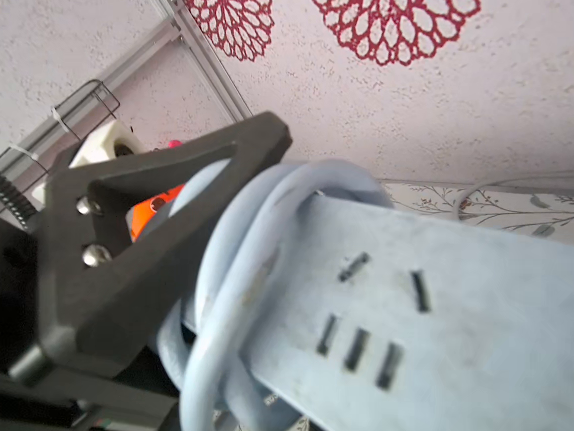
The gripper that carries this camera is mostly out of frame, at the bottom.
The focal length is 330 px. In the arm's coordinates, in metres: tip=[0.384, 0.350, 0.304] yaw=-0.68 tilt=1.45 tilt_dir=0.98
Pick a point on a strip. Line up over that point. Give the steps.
Strip: pixel (499, 353)
Spot straight below the gripper: (253, 422)
Offset right in the image ~ 0.061 m
Offset up in the image ~ -0.016 m (measured in the arm's xy plane; from this camera angle, the point appears above the landing spot)
Image right, in the arm's axes = (cos(yaw), sin(yaw)) = (cos(-0.68), sin(-0.68)) = (0.778, -0.629)
Image up, in the arm's axes = (-sin(yaw), cos(yaw)) = (0.629, 0.778)
Move = offset right * image right + offset up * image up = 0.061 * (0.778, -0.629) + (-0.016) * (0.629, 0.778) = (0.037, -0.051) m
New position = tip + move = (0.384, 0.350) + (0.037, -0.051) = (0.421, 0.299) m
Length of the move = sqrt(0.037**2 + (-0.051)**2) = 0.063 m
Lined up before the move (within 0.02 m)? 0.063 >= 0.02, so no
